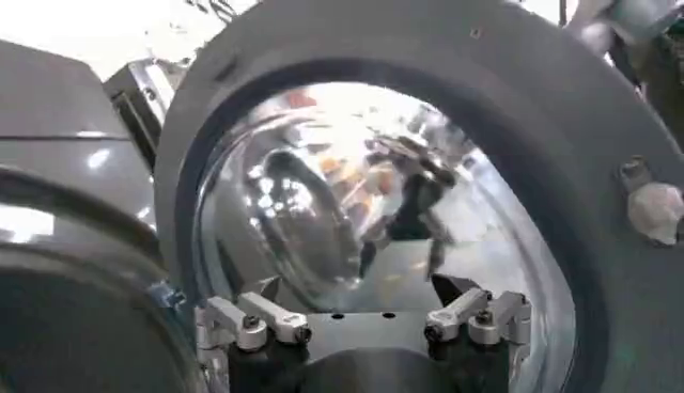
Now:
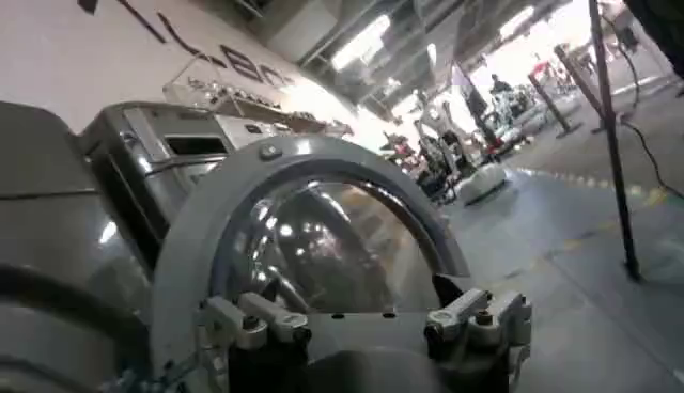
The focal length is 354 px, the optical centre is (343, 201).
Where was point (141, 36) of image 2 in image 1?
out of view
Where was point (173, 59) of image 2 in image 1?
out of view
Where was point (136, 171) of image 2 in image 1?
[155, 123]
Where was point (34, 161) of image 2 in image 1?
[81, 109]
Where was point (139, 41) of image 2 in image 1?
out of view
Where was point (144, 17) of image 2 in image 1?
out of view
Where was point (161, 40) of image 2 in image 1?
out of view
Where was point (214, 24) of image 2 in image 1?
out of view
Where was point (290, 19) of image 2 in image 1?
out of view
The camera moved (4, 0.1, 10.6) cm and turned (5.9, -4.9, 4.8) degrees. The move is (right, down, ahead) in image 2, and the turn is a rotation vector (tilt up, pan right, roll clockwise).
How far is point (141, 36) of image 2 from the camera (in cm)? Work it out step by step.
Match in image 1: out of view, so can't triangulate
Depth by eye ≈ 234.3 cm
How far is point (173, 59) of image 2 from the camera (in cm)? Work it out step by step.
Match in image 1: out of view, so can't triangulate
Depth by eye ≈ 255.5 cm
